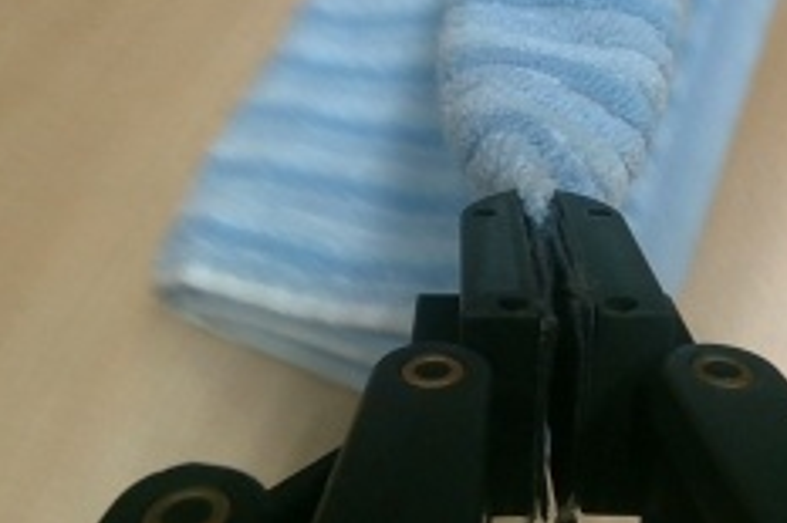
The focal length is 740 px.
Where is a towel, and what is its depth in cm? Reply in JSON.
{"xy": [518, 55], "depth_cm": 15.3}
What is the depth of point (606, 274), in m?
0.090
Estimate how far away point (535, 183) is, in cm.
13.4
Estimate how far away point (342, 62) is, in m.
0.225
